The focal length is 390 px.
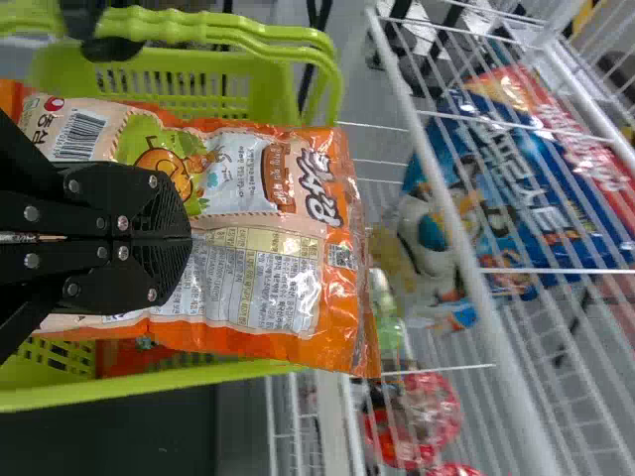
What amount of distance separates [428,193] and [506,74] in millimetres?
167

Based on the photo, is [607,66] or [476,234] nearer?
[476,234]

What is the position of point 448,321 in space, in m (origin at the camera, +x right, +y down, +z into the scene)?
(0.164, 0.112, 0.504)

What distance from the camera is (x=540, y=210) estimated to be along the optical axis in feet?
1.289

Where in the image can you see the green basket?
[179, 379]

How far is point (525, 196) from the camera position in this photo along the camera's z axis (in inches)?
15.97

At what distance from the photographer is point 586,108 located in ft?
1.459

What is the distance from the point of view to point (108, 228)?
125mm

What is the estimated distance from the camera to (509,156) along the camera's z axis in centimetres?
42.7

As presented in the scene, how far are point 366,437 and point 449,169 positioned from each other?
434mm

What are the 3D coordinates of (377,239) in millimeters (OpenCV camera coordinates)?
(82, 6, 581)

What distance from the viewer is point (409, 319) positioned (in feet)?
1.720

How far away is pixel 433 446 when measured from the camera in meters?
0.528

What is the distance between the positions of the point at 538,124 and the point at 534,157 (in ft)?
0.141

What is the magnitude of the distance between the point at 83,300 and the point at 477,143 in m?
0.439

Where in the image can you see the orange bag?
[248,168]

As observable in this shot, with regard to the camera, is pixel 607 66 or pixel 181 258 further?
pixel 607 66

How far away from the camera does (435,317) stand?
508 millimetres

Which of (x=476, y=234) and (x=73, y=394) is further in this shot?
(x=476, y=234)
